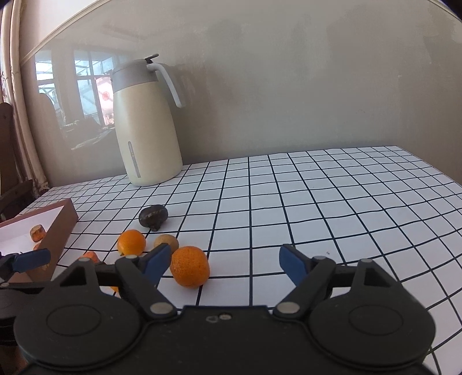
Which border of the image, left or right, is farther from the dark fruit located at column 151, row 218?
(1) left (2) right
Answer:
(2)
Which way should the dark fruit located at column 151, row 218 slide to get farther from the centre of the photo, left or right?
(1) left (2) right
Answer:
(1)
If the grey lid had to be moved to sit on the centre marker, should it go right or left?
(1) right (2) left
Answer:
(1)
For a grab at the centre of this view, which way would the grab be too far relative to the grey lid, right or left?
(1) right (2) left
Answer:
(1)
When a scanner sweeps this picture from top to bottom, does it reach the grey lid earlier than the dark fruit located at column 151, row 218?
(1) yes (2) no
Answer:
(1)
